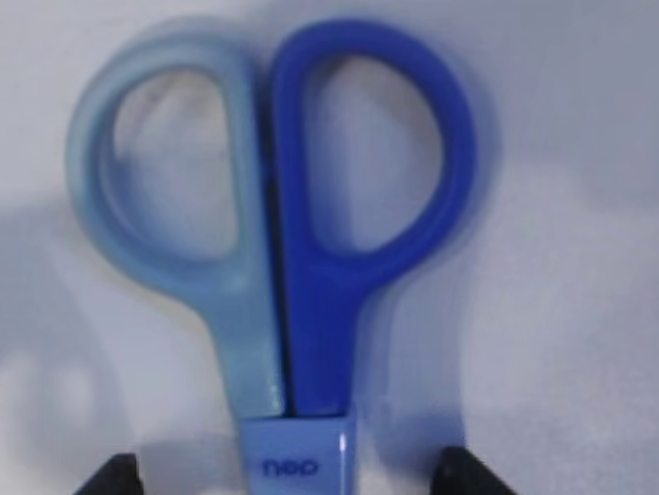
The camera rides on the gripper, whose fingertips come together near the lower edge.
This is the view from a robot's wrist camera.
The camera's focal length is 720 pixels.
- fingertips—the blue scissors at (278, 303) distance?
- That's about 0.033 m.
